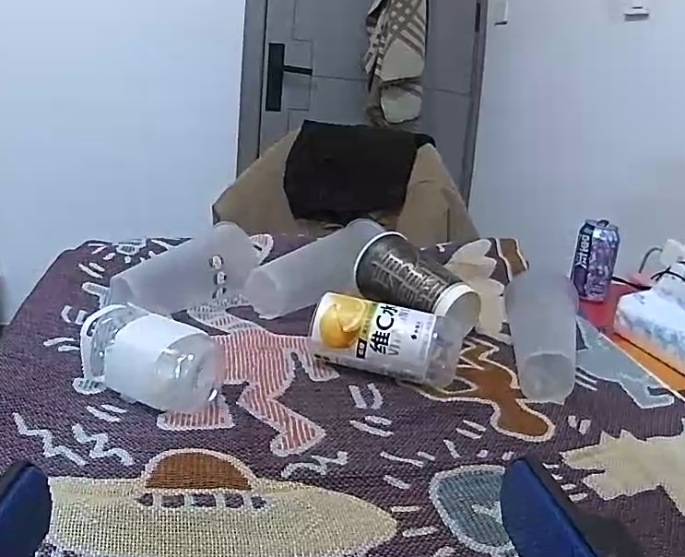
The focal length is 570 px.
Prompt: quick check: pixel 540,47 or pixel 423,424 closer to cam?
Response: pixel 423,424

Prompt: quick check: pixel 567,88 or pixel 260,430 closer to cam?
Response: pixel 260,430

Prompt: quick check: pixel 235,351 or pixel 479,556 closer to cam?
Response: pixel 479,556

Prompt: Estimate the distance from the camera to pixel 82,171. Answer in centimeters. Number only.
Response: 180.1

Prompt: How distant is pixel 479,556 from pixel 567,88 in centimeters? Number only.
Response: 158.5

Prompt: Based on this photo, what's the distance between pixel 82,171 and pixel 423,424 in centimeters? Number only.
Response: 173.0

Prompt: How far from pixel 540,47 is pixel 235,351 in centimeters? Number only.
Response: 160.6

